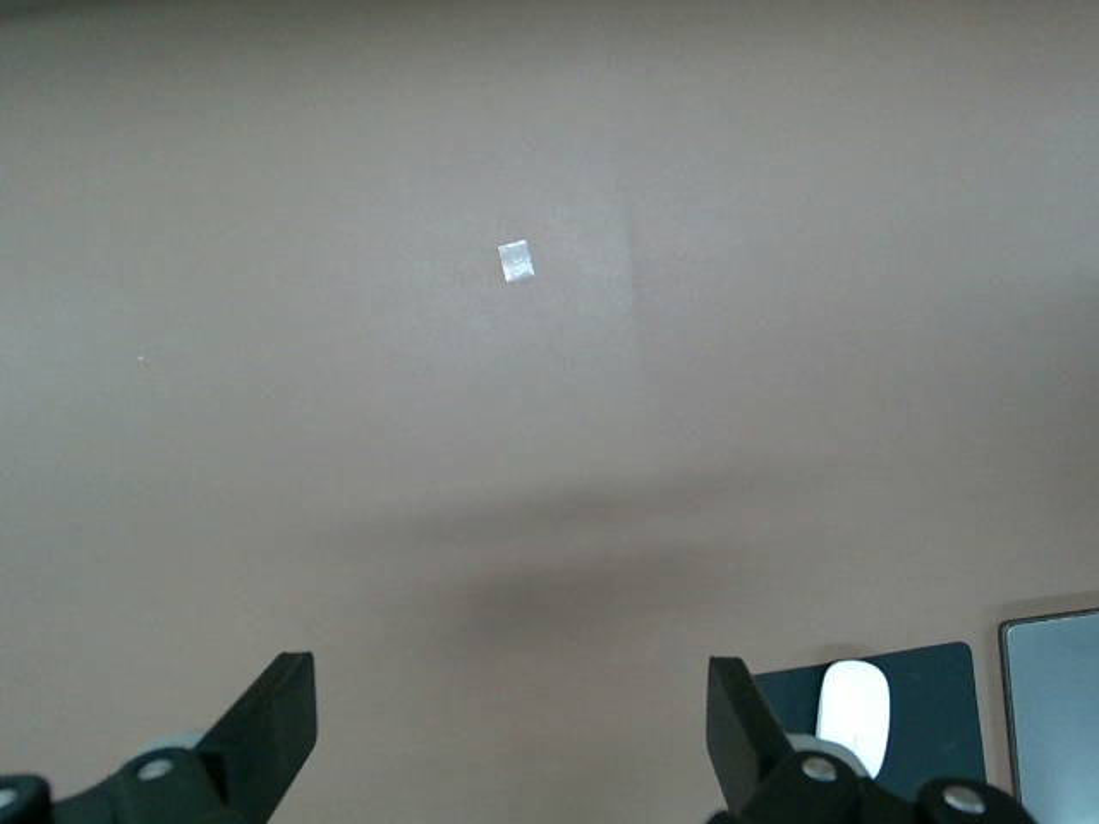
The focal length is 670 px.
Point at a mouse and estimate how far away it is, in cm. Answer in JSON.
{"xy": [852, 704], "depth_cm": 56.3}
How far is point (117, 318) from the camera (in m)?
0.548
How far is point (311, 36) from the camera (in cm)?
52.7
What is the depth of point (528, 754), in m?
0.584
